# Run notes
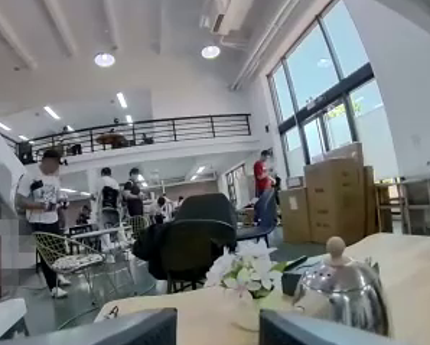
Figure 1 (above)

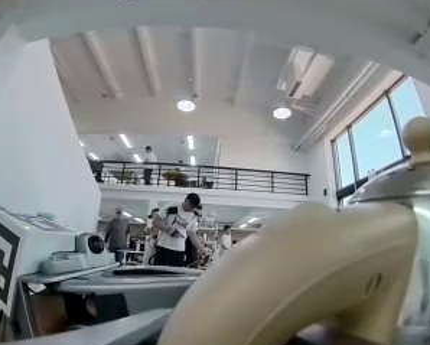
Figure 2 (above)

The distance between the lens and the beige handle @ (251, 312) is 0.05 metres.
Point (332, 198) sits 5.95 metres from the camera.
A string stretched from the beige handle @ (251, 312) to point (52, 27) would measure 2.29 metres.
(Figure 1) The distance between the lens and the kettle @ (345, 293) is 0.19 metres.
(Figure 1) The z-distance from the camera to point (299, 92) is 5.37 metres.
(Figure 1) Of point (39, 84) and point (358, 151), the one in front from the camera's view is point (358, 151).
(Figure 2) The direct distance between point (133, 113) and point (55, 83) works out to 3.73 metres.
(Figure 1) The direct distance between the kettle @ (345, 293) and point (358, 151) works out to 2.96 metres.
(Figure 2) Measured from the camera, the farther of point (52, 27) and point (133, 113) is point (133, 113).
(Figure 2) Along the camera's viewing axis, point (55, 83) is 3.01 metres out.
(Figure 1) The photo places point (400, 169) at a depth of 2.45 metres.
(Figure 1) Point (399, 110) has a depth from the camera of 2.44 metres.
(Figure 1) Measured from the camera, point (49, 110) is 5.64 metres away.
